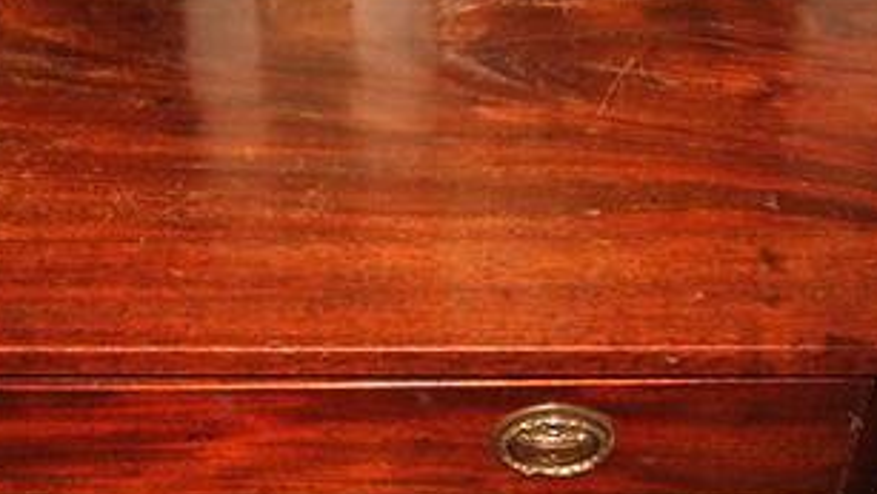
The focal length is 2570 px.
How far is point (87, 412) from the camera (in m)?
1.575
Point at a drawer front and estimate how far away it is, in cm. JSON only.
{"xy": [129, 446], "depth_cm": 159.3}
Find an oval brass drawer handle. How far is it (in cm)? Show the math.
Pixel: (555, 441)
Endpoints: (498, 444), (612, 438)
Size in pixels = sqrt((612 - 498)^2 + (444 - 438)^2) = 114 px
Physical size: about 6.9 cm
Depth = focal length * physical size / size in pixels = 2570 * 6.9 / 114 = 155.6 cm
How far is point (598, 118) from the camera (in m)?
1.626
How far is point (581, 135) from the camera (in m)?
1.615
